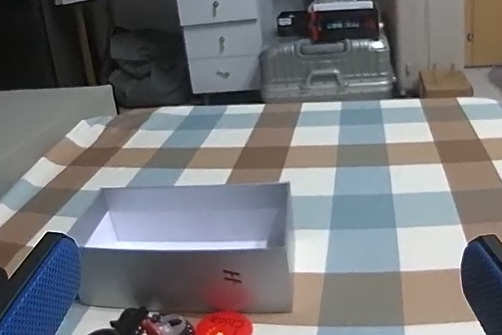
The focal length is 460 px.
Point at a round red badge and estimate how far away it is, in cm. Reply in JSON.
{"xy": [225, 331], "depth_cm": 30.1}
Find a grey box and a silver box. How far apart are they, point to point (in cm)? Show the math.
Grey box: pixel (151, 231), depth ~ 41.6 cm
Silver box: pixel (296, 68), depth ~ 161.1 cm
Offset in the image plane ~ 31.9 cm
Depth offset = 161.1 - 41.6 = 119.5 cm
Distance = sqrt(offset in the image plane**2 + depth offset**2) = sqrt(31.9**2 + 119.5**2) = 123.7 cm
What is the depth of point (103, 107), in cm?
78.5
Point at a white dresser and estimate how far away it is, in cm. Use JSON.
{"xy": [225, 15], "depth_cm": 182.9}
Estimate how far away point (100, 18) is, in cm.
221.5
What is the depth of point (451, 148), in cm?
54.4
